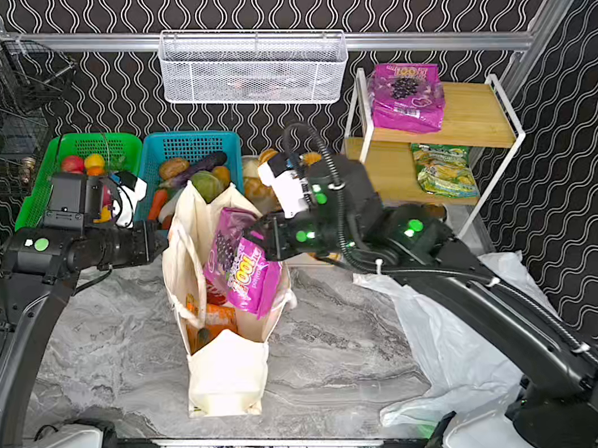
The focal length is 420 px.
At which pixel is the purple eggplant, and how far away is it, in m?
(217, 158), 1.160 m
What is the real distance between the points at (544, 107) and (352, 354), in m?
0.690
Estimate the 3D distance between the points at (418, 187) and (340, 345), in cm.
39.8
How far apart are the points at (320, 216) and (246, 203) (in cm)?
29.3
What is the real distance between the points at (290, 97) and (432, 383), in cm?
66.0
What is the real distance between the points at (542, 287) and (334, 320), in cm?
45.9
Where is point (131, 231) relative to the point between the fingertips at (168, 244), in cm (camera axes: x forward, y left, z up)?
-9.0, 4.1, 2.7
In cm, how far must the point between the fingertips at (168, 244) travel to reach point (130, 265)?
10.3
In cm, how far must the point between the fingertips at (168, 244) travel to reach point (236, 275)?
13.4
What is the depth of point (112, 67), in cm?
103.6
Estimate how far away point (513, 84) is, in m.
1.016
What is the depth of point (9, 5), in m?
0.906
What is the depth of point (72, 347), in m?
0.899
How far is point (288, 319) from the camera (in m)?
0.939
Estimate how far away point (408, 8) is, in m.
0.923
